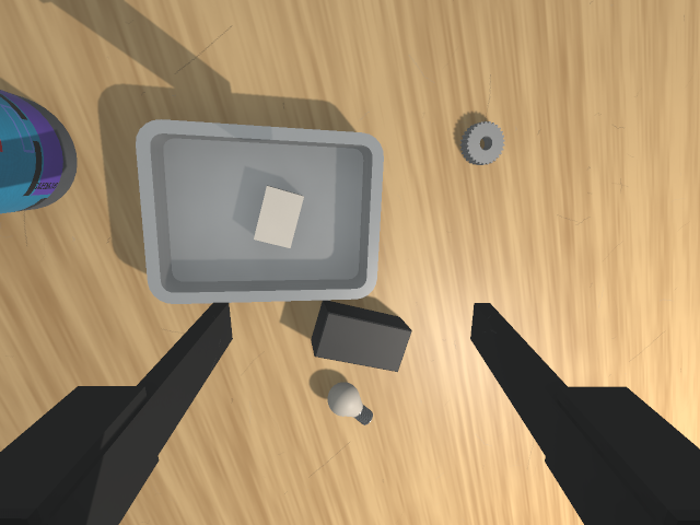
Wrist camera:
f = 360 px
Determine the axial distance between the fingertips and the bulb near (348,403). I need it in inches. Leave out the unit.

3.3

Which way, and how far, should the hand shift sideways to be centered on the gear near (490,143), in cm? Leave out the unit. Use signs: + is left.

-9.7

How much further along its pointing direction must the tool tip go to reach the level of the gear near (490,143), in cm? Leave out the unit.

13.1

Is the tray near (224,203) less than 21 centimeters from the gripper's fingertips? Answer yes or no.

yes

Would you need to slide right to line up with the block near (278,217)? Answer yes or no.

no

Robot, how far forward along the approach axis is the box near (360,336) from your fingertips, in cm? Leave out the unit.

8.4

